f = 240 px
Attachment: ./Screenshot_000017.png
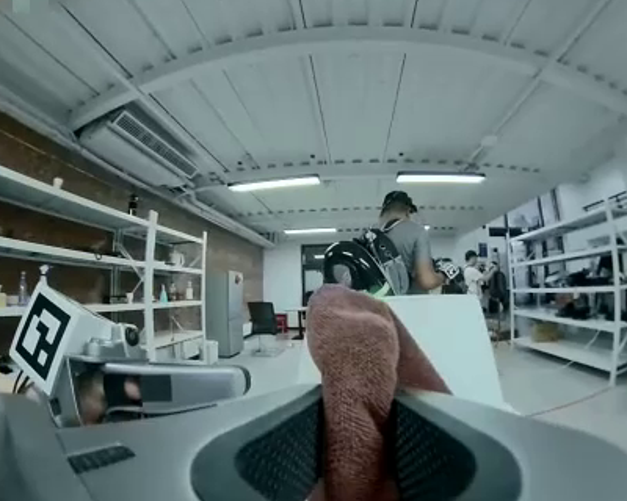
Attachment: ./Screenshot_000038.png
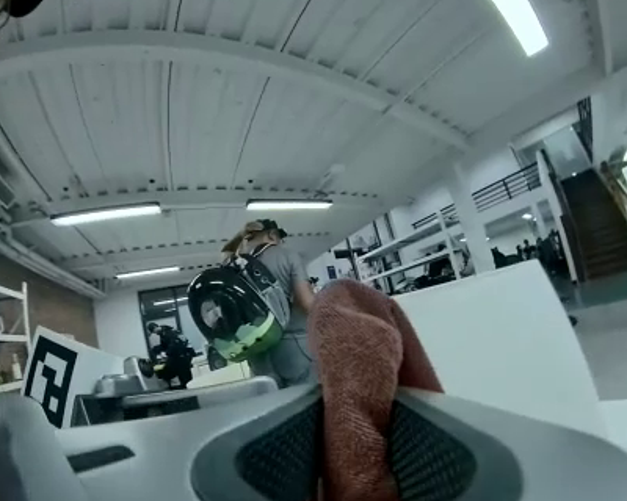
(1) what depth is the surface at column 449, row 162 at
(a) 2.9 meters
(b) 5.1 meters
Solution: (a) 2.9 meters
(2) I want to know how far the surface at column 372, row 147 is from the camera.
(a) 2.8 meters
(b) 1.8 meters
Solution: (a) 2.8 meters
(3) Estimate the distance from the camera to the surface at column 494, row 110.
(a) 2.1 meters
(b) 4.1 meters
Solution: (a) 2.1 meters
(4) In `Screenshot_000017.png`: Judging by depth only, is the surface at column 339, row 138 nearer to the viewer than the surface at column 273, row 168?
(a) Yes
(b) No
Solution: (a) Yes
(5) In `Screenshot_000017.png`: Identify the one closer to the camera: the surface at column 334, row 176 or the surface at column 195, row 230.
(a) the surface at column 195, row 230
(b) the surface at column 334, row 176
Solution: (b) the surface at column 334, row 176
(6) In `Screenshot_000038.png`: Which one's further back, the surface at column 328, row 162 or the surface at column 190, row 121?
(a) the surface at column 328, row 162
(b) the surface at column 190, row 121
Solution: (a) the surface at column 328, row 162
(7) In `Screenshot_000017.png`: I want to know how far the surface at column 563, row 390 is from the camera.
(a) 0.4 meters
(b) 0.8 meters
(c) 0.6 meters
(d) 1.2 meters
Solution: (d) 1.2 meters
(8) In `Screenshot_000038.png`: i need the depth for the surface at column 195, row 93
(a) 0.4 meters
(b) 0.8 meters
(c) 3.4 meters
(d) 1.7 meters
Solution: (d) 1.7 meters
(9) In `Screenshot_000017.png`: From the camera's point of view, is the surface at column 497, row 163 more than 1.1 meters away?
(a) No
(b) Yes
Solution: (b) Yes
